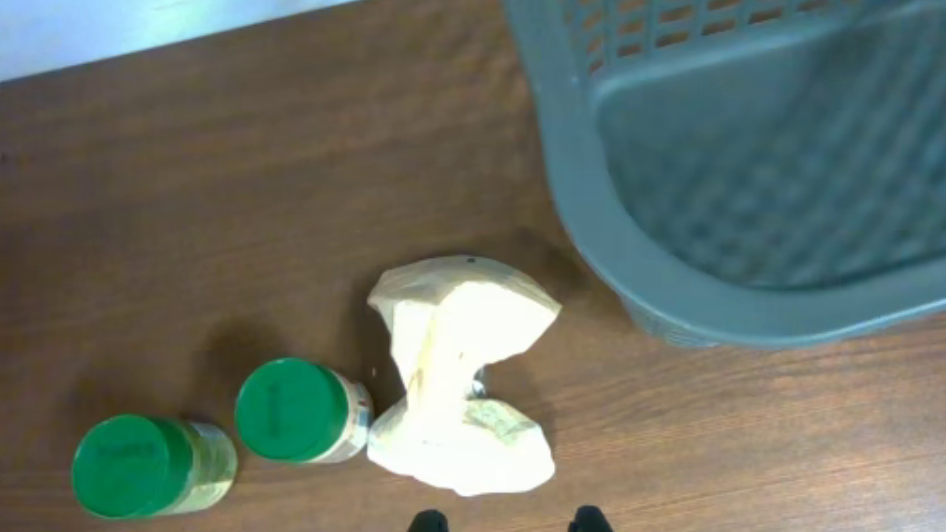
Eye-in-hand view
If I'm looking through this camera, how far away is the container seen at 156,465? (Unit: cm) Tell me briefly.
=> Depth: 38 centimetres.
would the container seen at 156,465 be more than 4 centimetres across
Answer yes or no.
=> Yes.
